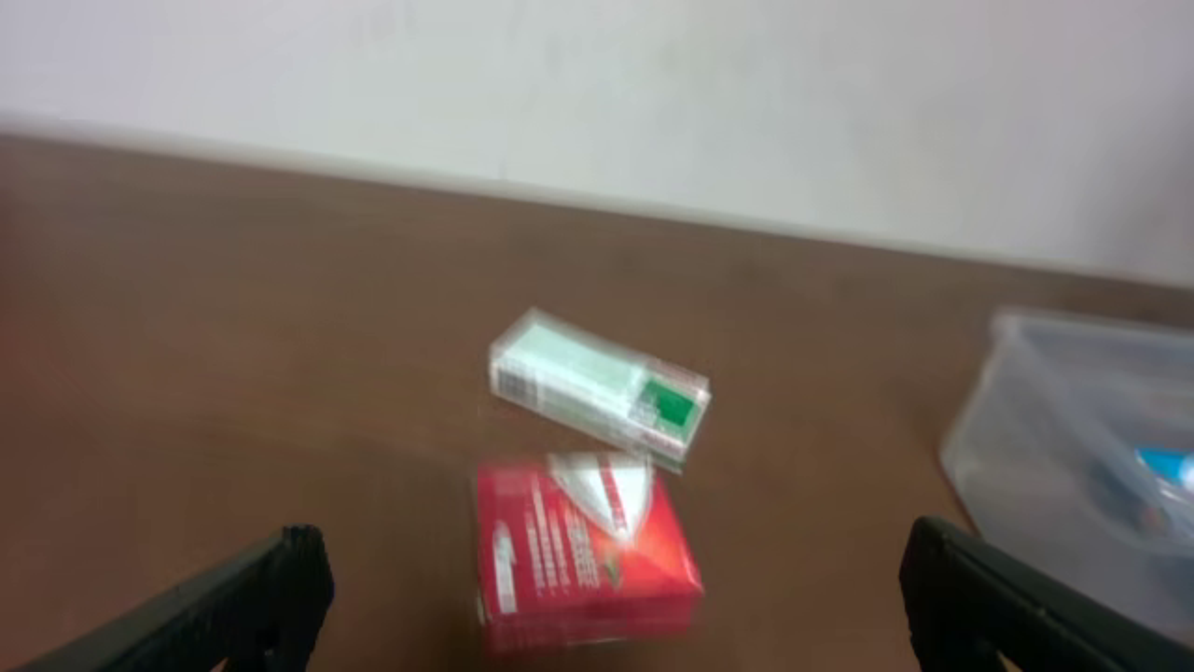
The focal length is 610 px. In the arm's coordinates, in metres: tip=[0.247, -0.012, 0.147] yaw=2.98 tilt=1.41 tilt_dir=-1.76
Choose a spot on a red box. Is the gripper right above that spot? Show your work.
Red box: at (590, 577)
Where the gripper would land: below the picture
Offset right in the picture ≈ 0.019 m
Offset up in the picture ≈ 0.078 m
Picture right, in the arm's axes = (cos(yaw), sin(yaw)) = (cos(2.98), sin(2.98)) = (-0.987, 0.161)
Picture up, in the arm's axes = (-sin(yaw), cos(yaw)) = (-0.161, -0.987)
Move = offset right · picture right + offset up · picture up = 0.019 · (-0.987, 0.161) + 0.078 · (-0.161, -0.987) = (-0.031, -0.074) m
Target = tip + move = (0.247, -0.012) + (-0.031, -0.074) = (0.216, -0.086) m
Length of the move = √((-0.031)² + (-0.074)²) = 0.080 m
Lined up (within 0.02 m)? 0.080 ≥ 0.02, so no
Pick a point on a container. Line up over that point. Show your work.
Container: at (1101, 547)
Where the gripper would land: below the picture
Offset right in the picture ≈ 0.234 m
Offset up in the picture ≈ 0.099 m
Picture right, in the arm's axes = (cos(yaw), sin(yaw)) = (cos(2.98), sin(2.98)) = (-0.987, 0.161)
Picture up, in the arm's axes = (-sin(yaw), cos(yaw)) = (-0.161, -0.987)
Move = offset right · picture right + offset up · picture up = 0.234 · (-0.987, 0.161) + 0.099 · (-0.161, -0.987) = (-0.247, -0.060) m
Target = tip + move = (0.247, -0.012) + (-0.247, -0.060) = (0.000, -0.072) m
Length of the move = √((-0.247)² + (-0.060)²) = 0.254 m
Lined up before the move (within 0.02 m)? 0.254 ≥ 0.02, so no
